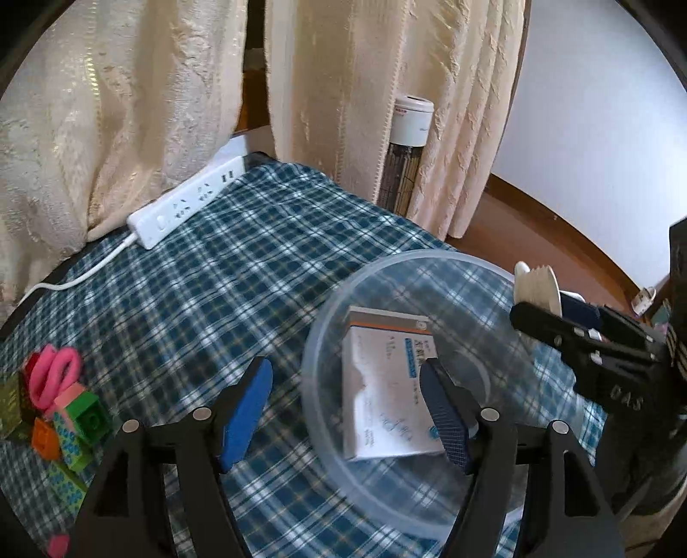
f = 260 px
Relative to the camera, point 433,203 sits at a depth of 108 cm.
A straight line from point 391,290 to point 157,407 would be 22 cm long.
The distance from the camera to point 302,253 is 26 cm.
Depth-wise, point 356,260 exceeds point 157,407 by 11 cm.
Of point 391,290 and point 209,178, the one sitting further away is point 209,178.
